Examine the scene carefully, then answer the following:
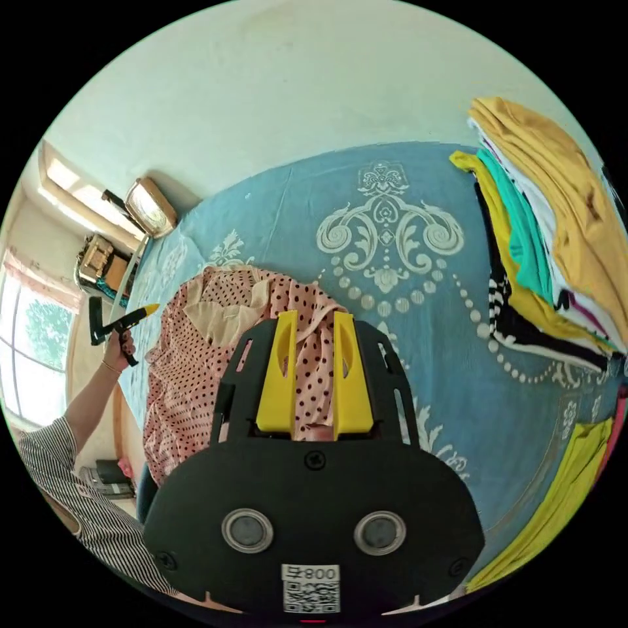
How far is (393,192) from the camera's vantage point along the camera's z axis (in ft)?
0.962

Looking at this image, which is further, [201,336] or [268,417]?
[201,336]

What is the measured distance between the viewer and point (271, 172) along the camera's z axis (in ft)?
1.613

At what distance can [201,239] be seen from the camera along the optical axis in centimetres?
54.6

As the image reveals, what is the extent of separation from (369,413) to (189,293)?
548 mm

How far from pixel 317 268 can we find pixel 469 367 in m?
0.274

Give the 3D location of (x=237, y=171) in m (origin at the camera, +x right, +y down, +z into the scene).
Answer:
(-0.308, -0.582, 0.540)

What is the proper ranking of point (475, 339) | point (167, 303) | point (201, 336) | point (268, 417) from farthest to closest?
point (167, 303) → point (201, 336) → point (475, 339) → point (268, 417)

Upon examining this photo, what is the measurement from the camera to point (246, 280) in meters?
0.359

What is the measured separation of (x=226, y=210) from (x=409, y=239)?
598 mm

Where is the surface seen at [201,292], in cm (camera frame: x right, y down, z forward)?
(-30.2, -7.3, 42.7)

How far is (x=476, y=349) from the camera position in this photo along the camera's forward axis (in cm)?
17.9

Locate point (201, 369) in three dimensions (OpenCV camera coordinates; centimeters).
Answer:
(-24.7, 10.8, 34.0)

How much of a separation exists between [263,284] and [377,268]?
0.189m

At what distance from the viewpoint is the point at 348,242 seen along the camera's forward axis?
0.982 ft

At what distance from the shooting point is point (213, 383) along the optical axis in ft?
1.042

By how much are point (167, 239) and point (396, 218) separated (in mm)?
1161

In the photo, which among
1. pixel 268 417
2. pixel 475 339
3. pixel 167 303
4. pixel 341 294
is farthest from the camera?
pixel 167 303

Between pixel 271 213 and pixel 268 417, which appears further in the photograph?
pixel 271 213

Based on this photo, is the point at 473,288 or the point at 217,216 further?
the point at 217,216

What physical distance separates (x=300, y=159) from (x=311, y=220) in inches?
12.66

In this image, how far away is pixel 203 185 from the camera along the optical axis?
617 mm

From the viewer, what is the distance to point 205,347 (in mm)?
357
